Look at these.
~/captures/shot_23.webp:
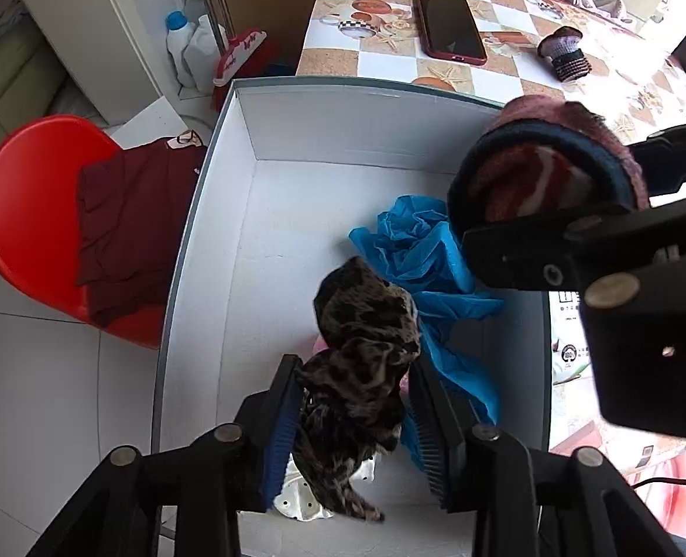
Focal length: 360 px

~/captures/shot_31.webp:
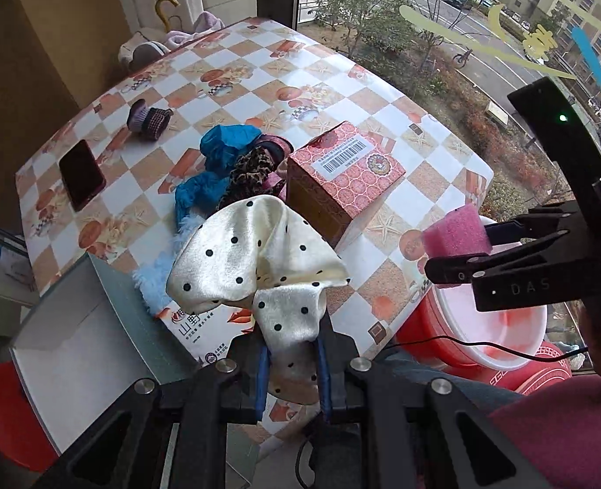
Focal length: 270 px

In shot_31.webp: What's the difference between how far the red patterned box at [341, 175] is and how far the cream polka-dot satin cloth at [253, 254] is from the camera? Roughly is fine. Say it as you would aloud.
twelve centimetres

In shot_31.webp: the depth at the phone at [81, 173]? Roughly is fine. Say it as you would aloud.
thirty-five centimetres

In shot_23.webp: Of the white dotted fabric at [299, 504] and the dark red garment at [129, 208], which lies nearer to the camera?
the white dotted fabric

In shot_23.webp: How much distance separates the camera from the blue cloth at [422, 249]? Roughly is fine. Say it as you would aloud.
twenty-two centimetres

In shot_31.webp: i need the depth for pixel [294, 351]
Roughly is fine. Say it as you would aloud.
nine centimetres

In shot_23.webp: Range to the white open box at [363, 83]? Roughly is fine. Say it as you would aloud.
twenty-two centimetres

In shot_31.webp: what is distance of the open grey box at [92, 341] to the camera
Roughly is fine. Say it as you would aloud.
twenty-seven centimetres

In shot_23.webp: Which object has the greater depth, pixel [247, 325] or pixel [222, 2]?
pixel [222, 2]

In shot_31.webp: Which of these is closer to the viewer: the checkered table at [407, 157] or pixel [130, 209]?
pixel [130, 209]

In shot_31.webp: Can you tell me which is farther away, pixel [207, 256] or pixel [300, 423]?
pixel [300, 423]

